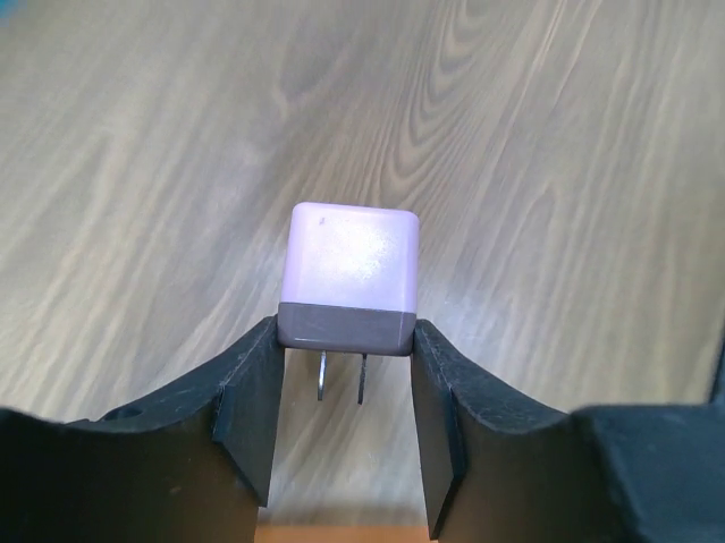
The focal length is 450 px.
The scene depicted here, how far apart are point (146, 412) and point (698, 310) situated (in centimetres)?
26.2

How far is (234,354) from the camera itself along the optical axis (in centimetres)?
10.9

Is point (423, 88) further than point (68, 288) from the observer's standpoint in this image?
Yes

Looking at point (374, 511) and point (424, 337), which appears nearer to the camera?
point (424, 337)

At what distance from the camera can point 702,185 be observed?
0.24 meters

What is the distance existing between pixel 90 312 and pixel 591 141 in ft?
0.88

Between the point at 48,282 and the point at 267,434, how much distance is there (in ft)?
0.49

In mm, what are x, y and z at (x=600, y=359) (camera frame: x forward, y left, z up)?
(216, -118, -44)

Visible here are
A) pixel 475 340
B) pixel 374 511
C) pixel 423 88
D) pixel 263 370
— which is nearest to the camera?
pixel 263 370

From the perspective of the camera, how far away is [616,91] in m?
0.25

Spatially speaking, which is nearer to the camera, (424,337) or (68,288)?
(424,337)

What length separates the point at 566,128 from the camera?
243mm

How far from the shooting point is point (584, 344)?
21.7 cm

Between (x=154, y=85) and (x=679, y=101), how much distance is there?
29.0 centimetres

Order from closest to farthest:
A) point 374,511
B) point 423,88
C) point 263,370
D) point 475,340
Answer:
point 263,370 → point 374,511 → point 475,340 → point 423,88

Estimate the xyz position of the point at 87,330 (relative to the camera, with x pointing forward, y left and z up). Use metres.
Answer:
(0.193, 0.120, -0.026)

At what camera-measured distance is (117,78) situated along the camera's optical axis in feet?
0.72

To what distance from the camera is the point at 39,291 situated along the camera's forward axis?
19.4cm

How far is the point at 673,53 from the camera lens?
26.3cm

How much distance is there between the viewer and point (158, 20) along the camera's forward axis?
22.9 centimetres

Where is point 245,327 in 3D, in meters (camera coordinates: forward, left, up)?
(0.201, 0.053, -0.025)

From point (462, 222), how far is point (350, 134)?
0.07m

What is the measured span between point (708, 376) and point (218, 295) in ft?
0.81
